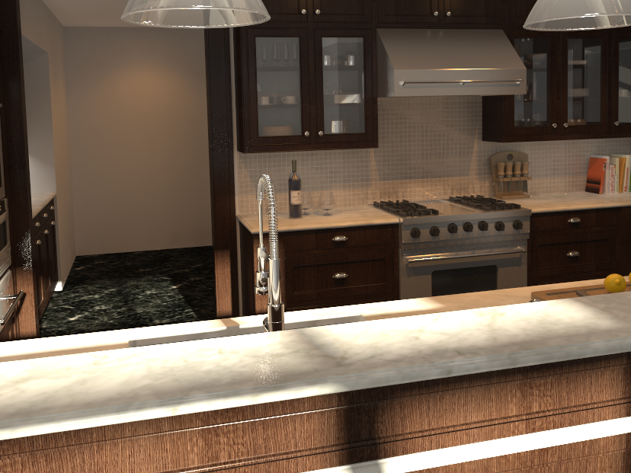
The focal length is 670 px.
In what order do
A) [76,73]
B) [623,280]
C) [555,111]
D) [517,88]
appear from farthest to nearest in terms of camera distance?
[76,73] → [555,111] → [517,88] → [623,280]

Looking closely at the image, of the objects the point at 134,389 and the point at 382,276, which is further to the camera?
the point at 382,276

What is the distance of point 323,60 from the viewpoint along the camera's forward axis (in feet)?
14.0

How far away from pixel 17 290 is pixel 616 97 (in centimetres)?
435

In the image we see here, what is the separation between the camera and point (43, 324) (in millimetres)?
5310

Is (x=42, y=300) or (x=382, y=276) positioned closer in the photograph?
(x=382, y=276)

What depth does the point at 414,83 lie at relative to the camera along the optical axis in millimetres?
4127

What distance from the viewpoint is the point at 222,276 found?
4.64 metres

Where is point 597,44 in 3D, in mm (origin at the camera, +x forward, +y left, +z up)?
(4755, -2054, 1391)

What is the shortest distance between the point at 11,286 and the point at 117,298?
1.97m

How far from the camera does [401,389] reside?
1.38 metres

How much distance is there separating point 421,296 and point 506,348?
2923mm

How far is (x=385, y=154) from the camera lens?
4790mm

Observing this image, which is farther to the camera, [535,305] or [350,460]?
[535,305]

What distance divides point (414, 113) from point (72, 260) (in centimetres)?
438

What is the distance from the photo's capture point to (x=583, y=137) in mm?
4844

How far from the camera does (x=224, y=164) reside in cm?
450

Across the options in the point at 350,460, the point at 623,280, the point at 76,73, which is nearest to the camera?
the point at 350,460

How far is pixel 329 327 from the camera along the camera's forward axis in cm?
162

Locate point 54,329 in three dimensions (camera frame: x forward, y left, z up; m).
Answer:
(5.20, 1.97, -0.69)

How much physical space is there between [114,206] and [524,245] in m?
4.98

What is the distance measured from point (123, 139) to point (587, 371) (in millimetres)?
6935

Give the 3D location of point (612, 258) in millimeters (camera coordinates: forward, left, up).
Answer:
(4716, -2069, -151)
